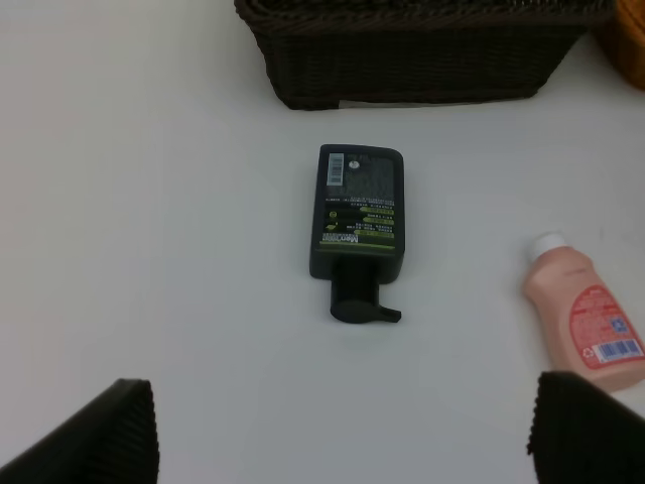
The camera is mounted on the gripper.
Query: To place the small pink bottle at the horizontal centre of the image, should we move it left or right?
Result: left
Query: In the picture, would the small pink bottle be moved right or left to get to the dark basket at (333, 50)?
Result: left
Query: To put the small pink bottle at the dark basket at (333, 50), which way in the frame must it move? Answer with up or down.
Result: up
